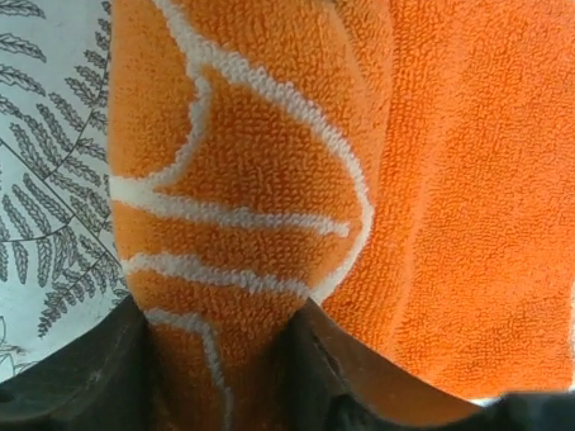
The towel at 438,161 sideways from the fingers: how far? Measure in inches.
Probably 2.5 inches to the right.
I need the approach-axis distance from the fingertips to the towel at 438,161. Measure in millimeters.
It's 33 millimeters.
